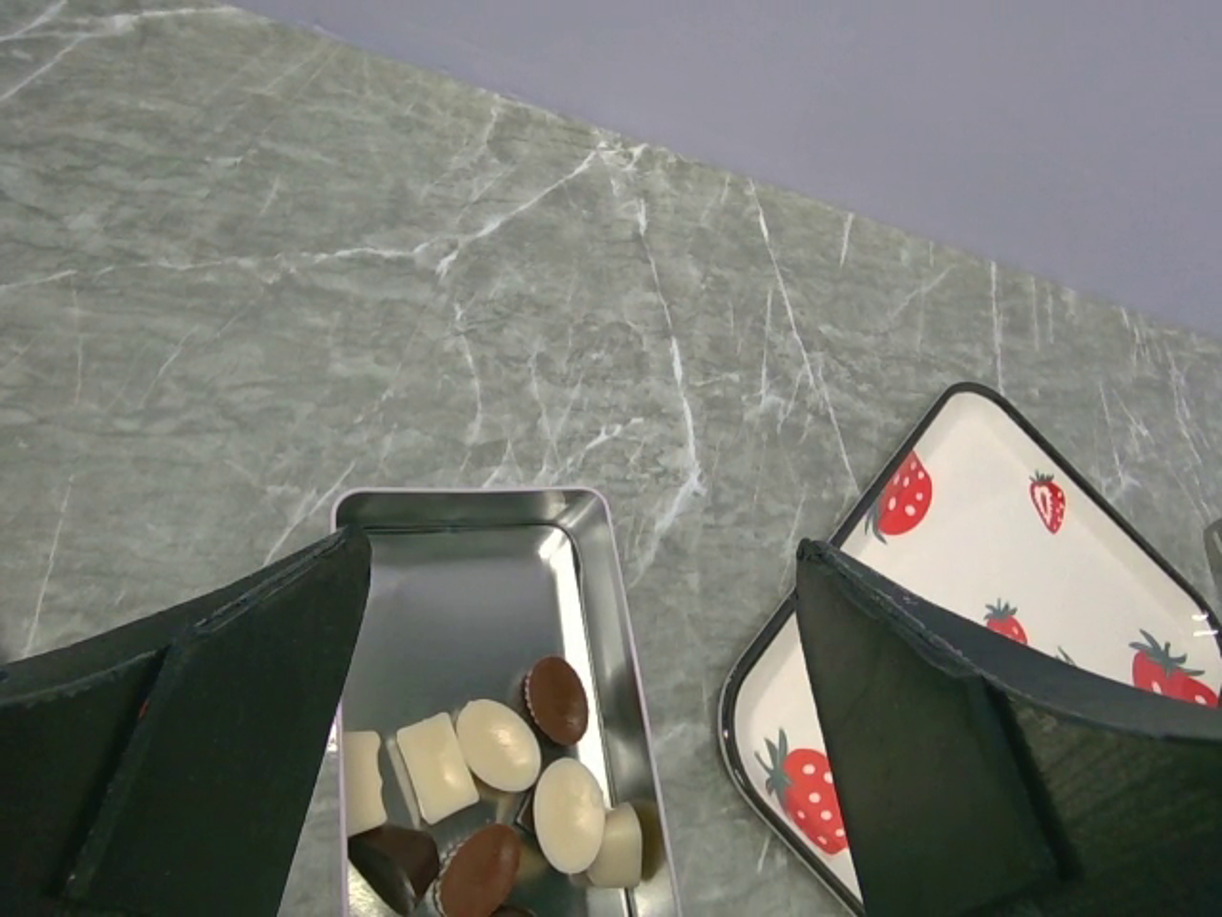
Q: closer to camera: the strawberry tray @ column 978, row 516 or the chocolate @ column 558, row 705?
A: The chocolate is in front.
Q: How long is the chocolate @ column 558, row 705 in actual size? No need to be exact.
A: Estimated 4 centimeters.
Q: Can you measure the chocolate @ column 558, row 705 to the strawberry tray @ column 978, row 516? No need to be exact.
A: roughly 32 centimeters
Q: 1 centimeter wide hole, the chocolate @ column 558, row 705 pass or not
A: No
